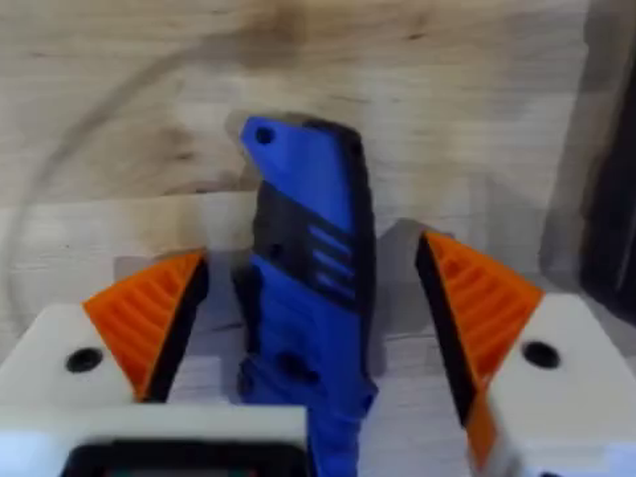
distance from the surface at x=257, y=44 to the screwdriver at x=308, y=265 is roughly 9 cm
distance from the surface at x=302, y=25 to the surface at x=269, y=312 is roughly 11 cm
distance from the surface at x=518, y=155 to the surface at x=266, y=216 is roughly 12 cm
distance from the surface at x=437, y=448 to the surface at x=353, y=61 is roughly 19 cm
